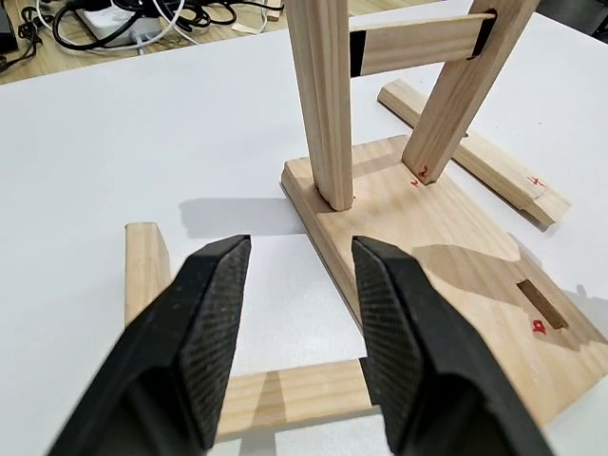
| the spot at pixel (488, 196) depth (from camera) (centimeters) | 29.6 |
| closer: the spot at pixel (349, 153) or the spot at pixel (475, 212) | spot at pixel (349, 153) |
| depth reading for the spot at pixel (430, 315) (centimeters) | 5.9 |
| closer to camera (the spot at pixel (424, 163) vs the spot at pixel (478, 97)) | spot at pixel (478, 97) |
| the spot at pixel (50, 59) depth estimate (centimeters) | 39.3 |
